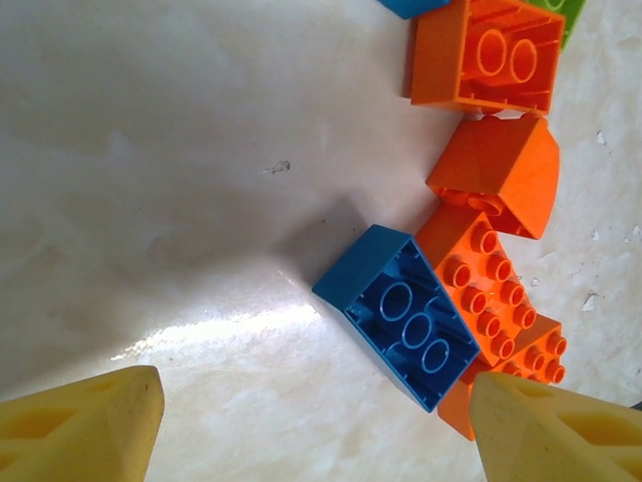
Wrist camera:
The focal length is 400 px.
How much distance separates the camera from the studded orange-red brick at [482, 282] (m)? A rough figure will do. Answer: roughly 0.15 m
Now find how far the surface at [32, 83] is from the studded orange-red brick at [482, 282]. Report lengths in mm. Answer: roughly 150 mm
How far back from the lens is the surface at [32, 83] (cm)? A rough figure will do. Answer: roughly 9 cm
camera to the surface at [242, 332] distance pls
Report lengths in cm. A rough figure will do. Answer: roughly 12 cm
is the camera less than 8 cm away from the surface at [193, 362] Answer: no
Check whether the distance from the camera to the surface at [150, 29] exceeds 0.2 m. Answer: no
